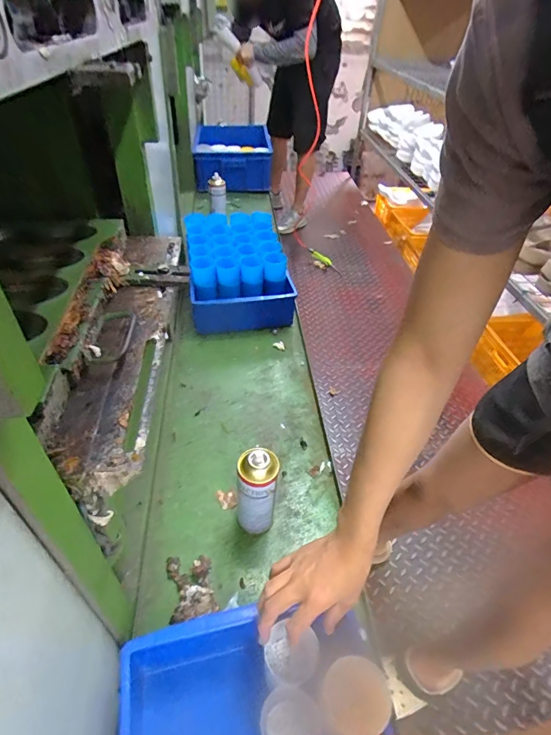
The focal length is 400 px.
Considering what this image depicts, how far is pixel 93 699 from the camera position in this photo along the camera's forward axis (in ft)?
1.499

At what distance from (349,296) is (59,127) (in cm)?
151.1

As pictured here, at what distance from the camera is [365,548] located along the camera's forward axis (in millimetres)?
427

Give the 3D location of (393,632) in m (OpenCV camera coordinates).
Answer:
(0.267, 0.600, 0.907)

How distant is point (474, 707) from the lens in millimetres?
822

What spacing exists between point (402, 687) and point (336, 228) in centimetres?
203.0

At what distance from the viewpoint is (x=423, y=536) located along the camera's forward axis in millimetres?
1064

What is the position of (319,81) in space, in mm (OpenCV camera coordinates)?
(192, -1254, 1757)

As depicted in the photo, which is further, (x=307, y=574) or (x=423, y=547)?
(x=423, y=547)

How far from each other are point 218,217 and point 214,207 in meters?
0.255

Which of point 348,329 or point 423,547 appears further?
point 348,329

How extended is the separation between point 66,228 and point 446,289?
0.626 meters

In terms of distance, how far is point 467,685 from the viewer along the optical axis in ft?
2.795

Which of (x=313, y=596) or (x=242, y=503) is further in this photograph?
(x=242, y=503)

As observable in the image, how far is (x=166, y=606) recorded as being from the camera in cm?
58.9

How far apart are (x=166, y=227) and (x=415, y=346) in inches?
38.65

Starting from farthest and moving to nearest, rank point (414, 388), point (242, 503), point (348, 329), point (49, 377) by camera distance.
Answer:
point (348, 329), point (242, 503), point (49, 377), point (414, 388)

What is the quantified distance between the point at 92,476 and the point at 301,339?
700 millimetres

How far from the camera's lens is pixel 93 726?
451mm

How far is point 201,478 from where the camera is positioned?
73.7 centimetres

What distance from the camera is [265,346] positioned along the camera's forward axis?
1015mm

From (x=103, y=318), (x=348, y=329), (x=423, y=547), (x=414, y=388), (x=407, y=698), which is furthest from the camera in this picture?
(x=348, y=329)

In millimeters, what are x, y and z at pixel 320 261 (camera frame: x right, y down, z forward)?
(224, -531, 2018)
